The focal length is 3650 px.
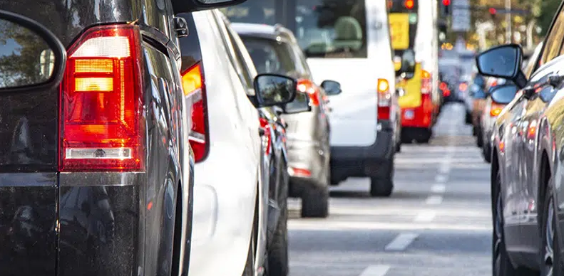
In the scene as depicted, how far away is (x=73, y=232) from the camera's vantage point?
9068mm

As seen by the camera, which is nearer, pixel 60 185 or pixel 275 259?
pixel 60 185

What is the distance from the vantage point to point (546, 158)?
15251 mm

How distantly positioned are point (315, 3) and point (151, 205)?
118 feet

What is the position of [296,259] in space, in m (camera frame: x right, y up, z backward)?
(0.10, -0.82, -24.38)

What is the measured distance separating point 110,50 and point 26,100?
11.3 inches

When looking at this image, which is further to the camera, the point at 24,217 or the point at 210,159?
the point at 210,159

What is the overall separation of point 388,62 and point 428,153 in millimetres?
23347

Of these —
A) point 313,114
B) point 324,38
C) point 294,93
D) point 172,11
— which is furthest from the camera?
point 324,38

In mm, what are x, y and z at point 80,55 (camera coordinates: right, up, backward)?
(-512, 212, -9300)

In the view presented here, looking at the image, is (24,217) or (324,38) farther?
(324,38)

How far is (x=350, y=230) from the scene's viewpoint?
2969 centimetres

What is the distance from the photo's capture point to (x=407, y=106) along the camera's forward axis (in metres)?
68.6

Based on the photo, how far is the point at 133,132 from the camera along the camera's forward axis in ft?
30.6

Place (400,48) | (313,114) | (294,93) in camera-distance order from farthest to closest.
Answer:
1. (400,48)
2. (313,114)
3. (294,93)

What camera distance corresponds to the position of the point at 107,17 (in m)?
9.31

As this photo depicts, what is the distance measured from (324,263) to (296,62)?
20.8 feet

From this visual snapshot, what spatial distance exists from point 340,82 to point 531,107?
2379cm

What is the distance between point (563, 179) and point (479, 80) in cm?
6589

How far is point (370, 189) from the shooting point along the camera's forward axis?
133ft

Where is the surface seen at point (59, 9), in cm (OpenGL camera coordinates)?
(-56, 33, -924)

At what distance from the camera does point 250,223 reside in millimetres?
14488

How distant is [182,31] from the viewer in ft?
39.6
